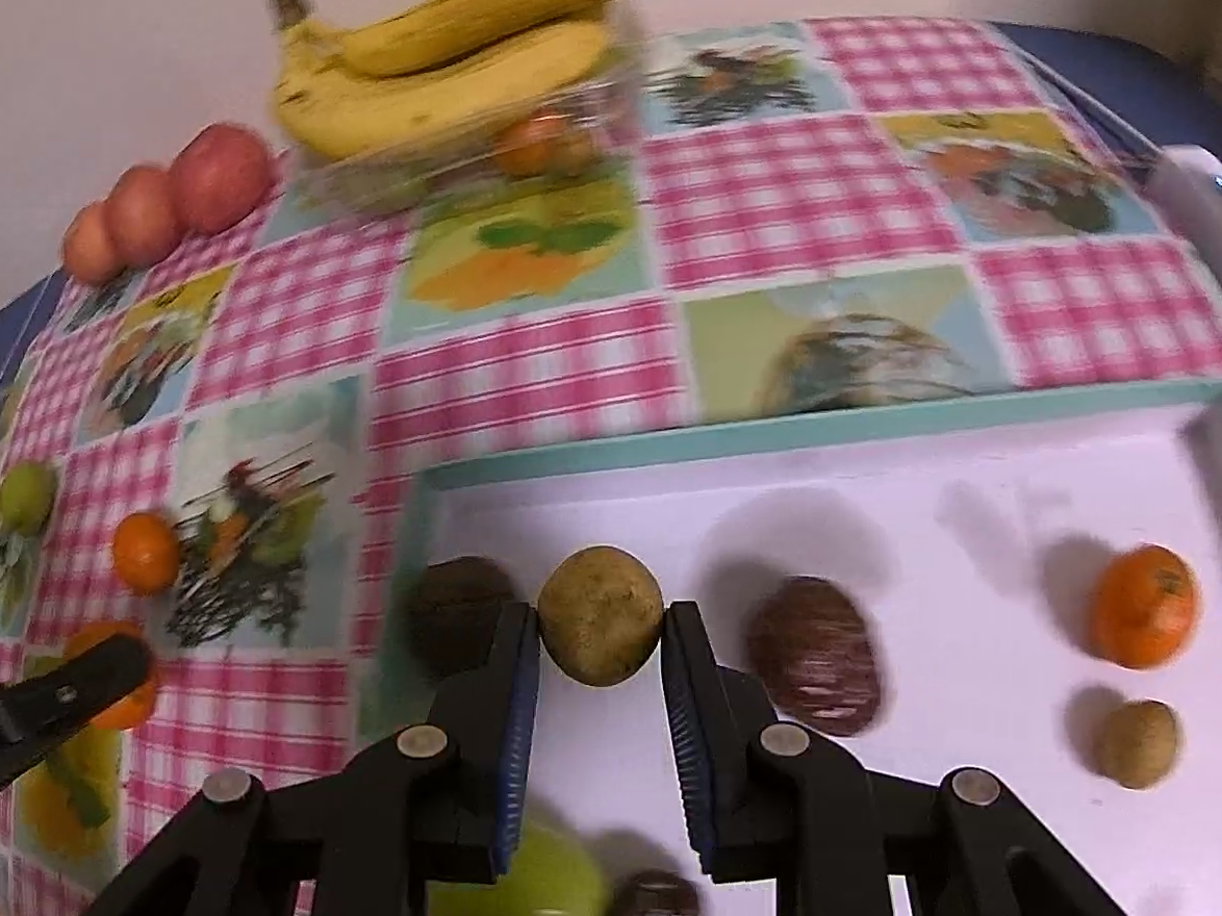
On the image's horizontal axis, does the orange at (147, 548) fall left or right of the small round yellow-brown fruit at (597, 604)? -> Left
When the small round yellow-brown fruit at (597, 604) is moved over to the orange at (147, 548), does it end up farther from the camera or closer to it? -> Farther
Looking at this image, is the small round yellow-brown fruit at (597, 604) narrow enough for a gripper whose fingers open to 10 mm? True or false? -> False
